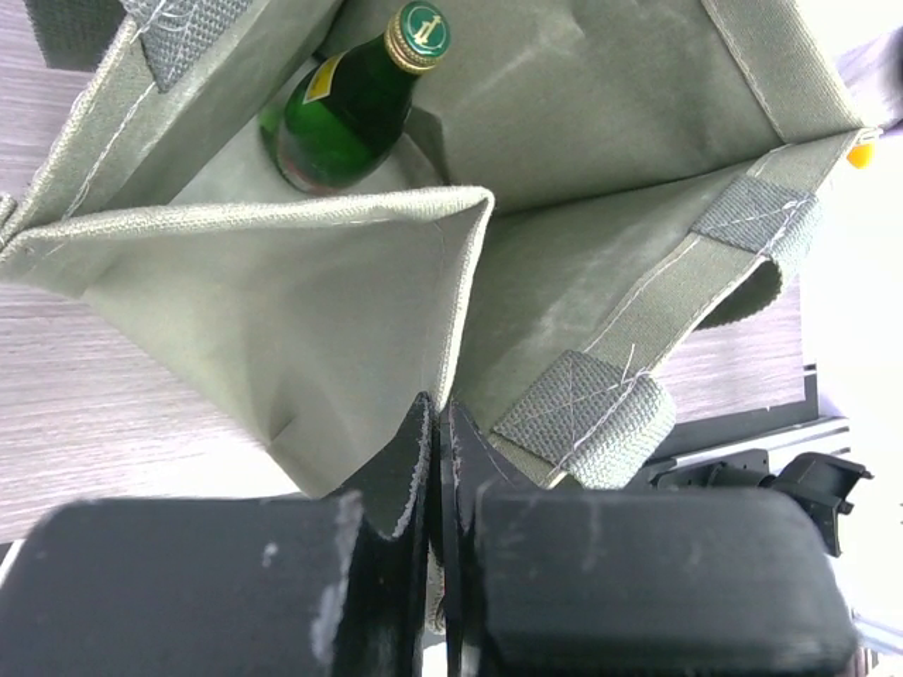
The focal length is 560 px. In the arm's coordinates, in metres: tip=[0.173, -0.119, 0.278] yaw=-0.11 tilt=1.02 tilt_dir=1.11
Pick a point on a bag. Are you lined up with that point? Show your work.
Bag: pixel (635, 162)
Spot straight below the gripper: (266, 387)
Error right in the picture: about 0.157 m
Error up in the picture: about 0.121 m
Picture right, in the arm's axes = (cos(yaw), sin(yaw)) = (cos(-0.11), sin(-0.11)) = (0.994, -0.110)
Picture up, in the arm's axes = (-sin(yaw), cos(yaw)) = (0.110, 0.994)
Move = error right * picture right + error up * picture up = 0.157 * (0.994, -0.110) + 0.121 * (0.110, 0.994) = (0.169, 0.103) m
Goal = tip + move = (0.173, -0.119) + (0.169, 0.103) = (0.342, -0.016) m
Distance to move = sqrt(0.169^2 + 0.103^2) = 0.198 m
Lined up (within 0.02 m)? 0.198 >= 0.02, so no
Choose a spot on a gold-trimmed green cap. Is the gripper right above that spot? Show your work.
Gold-trimmed green cap: pixel (418, 35)
Spot straight below the gripper: (266, 387)
Error right in the picture: about 0.034 m
Error up in the picture: about 0.160 m
Picture right, in the arm's axes = (cos(yaw), sin(yaw)) = (cos(-0.11), sin(-0.11)) = (0.994, -0.110)
Picture up, in the arm's axes = (-sin(yaw), cos(yaw)) = (0.110, 0.994)
Move = error right * picture right + error up * picture up = 0.034 * (0.994, -0.110) + 0.160 * (0.110, 0.994) = (0.051, 0.155) m
Goal = tip + move = (0.173, -0.119) + (0.051, 0.155) = (0.224, 0.036) m
Distance to move = sqrt(0.051^2 + 0.155^2) = 0.163 m
Lined up (within 0.02 m)? 0.163 >= 0.02, so no
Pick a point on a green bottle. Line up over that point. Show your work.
Green bottle: pixel (340, 123)
Spot straight below the gripper: (266, 387)
Error right in the picture: about 0.024 m
Error up in the picture: about 0.148 m
Picture right, in the arm's axes = (cos(yaw), sin(yaw)) = (cos(-0.11), sin(-0.11)) = (0.994, -0.110)
Picture up, in the arm's axes = (-sin(yaw), cos(yaw)) = (0.110, 0.994)
Move = error right * picture right + error up * picture up = 0.024 * (0.994, -0.110) + 0.148 * (0.110, 0.994) = (0.040, 0.144) m
Goal = tip + move = (0.173, -0.119) + (0.040, 0.144) = (0.213, 0.025) m
Distance to move = sqrt(0.040^2 + 0.144^2) = 0.149 m
Lined up already (within 0.02 m)? 0.149 >= 0.02, so no
